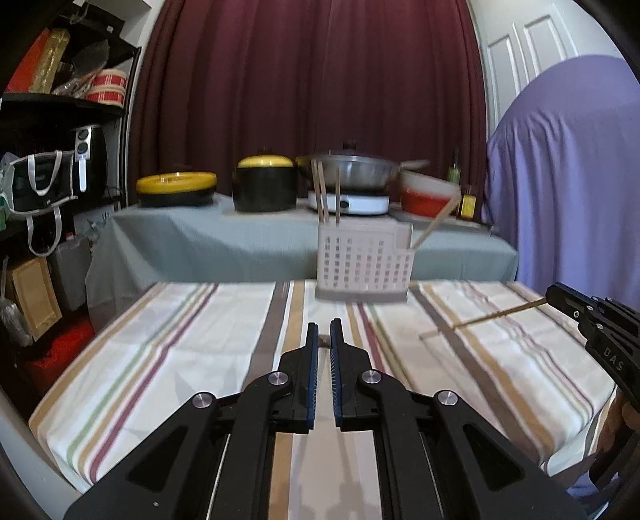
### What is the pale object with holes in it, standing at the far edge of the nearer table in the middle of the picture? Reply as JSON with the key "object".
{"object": "utensil holder"}

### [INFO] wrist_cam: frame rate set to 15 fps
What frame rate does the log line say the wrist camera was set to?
15 fps

### The red-and-white bowl near (428, 196) is how far from the camera, in cm? No need to be exact.
68

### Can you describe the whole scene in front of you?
You are facing a table with a striped cloth, and behind it is another covered table holding pots, a pan and bowls. A dark red curtain hangs at the back, with a cluttered black shelf on the left and something draped in purple cloth on the right. Another black gripper on the right holds a thin stick.

### distance from the grey-clothed table near (199, 236) to the striped tablecloth near (179, 340), in cm? No need to be exact.
34

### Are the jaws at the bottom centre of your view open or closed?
They are slightly open, with a narrow gap between the tips.

### Please tell me the depth of the white perforated utensil holder near (364, 260) as seen from the camera. Give it in cm. No need to be exact.
44

